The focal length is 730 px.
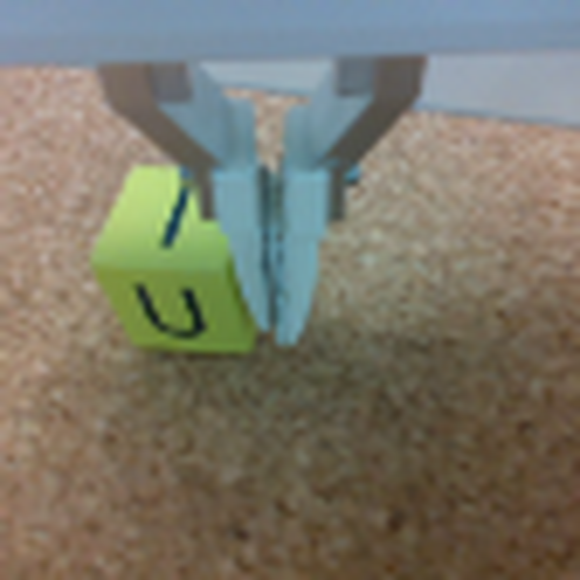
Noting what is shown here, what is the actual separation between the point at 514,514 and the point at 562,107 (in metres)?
0.143

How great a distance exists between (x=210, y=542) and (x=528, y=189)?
0.143 m

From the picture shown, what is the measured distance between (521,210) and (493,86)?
0.164ft

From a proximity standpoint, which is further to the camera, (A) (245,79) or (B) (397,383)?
(A) (245,79)

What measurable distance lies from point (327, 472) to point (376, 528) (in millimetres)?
17

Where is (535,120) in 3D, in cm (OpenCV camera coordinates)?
(8.1, -5.8, 24.9)

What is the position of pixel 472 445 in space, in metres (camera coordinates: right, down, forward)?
(0.043, 0.038, 0.177)

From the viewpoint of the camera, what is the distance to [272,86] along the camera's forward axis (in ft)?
0.866

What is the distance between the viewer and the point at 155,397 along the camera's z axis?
189 mm

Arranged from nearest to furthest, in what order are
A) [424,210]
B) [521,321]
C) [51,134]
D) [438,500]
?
1. [438,500]
2. [521,321]
3. [424,210]
4. [51,134]

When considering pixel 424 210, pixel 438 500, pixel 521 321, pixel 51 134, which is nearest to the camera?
pixel 438 500

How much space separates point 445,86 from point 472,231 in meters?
0.061

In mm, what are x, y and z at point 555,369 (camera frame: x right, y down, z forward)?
(67, 20, 189)

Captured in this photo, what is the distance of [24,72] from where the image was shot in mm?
277

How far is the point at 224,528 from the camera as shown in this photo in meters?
0.167

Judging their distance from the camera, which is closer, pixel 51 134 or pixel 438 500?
pixel 438 500

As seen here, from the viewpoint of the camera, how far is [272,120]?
0.832 feet

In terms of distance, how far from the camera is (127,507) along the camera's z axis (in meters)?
0.172

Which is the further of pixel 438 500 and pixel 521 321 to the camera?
pixel 521 321

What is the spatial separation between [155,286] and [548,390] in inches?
4.01

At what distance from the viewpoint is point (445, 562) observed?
160mm

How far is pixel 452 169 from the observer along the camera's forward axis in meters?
0.237

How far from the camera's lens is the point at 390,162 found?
24.0 cm
